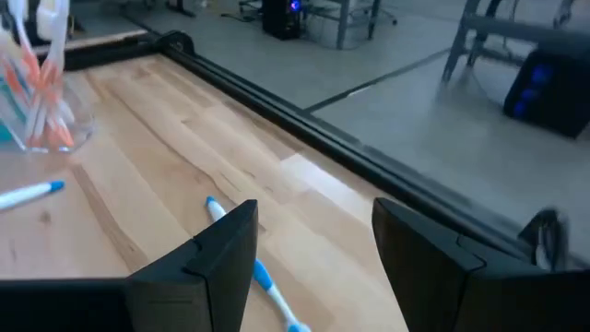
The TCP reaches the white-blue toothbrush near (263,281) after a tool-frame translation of thirty-four millimetres to the left, one hundred thirteen millimetres down and ninety millimetres forward.
